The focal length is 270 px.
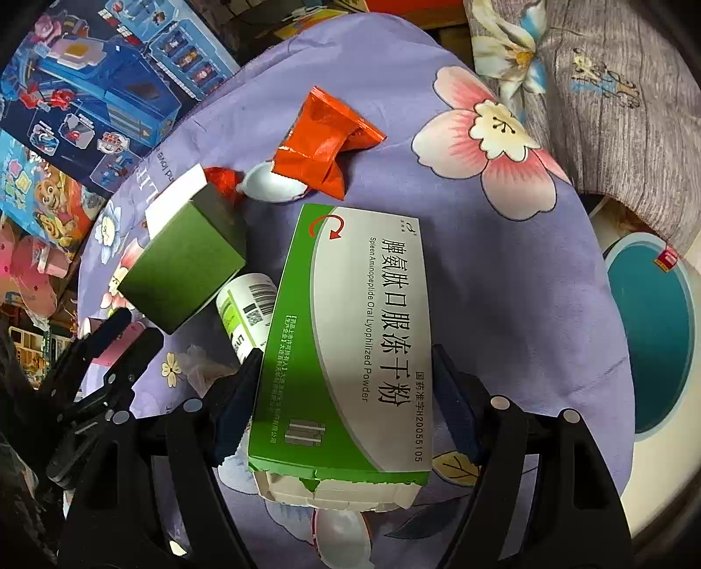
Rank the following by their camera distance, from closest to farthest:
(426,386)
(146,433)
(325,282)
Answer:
(146,433) → (426,386) → (325,282)

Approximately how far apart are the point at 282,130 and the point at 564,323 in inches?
12.98

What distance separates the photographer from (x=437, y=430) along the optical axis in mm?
149

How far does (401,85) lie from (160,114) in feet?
1.276

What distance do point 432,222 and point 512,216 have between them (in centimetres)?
6.1

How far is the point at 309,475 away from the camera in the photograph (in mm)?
76

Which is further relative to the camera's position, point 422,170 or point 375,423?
point 422,170

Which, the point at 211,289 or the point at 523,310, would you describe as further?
the point at 211,289

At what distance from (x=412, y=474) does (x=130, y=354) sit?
0.541 ft

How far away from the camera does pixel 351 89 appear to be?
239 millimetres

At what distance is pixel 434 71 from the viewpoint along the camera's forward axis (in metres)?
0.189

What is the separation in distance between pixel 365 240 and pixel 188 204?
0.375 feet

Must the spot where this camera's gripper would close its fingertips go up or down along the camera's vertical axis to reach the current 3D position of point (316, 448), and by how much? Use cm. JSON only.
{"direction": "down", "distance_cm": 2.2}

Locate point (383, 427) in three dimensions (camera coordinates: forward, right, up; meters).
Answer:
(0.087, 0.013, -0.053)

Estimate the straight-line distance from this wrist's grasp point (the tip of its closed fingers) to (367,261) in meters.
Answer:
0.048

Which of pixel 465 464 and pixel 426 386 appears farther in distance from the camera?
pixel 465 464

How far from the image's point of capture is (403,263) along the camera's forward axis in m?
0.140

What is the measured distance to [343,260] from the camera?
0.137 m

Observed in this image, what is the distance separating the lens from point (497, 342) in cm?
14.8

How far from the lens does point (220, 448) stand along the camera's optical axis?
63mm

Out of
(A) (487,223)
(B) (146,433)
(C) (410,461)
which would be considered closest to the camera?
(B) (146,433)

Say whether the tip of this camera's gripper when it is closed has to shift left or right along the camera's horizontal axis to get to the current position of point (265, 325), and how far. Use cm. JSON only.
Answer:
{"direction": "left", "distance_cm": 5.2}

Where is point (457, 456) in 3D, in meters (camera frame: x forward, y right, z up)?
(0.139, 0.073, -0.116)

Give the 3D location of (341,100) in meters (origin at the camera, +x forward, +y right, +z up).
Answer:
(0.242, -0.005, 0.194)

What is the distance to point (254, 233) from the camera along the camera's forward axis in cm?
24.7

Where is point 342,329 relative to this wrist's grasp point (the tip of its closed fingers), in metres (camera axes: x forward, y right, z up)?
(-0.016, -0.003, 0.016)
